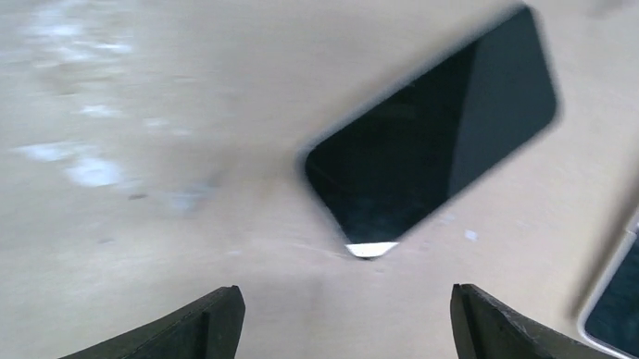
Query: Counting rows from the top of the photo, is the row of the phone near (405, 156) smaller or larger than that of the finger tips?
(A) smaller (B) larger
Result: A
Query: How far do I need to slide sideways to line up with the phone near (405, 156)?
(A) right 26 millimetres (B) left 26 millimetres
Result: A
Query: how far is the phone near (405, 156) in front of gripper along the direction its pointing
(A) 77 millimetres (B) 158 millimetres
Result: A
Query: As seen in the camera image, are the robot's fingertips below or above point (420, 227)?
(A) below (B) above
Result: A
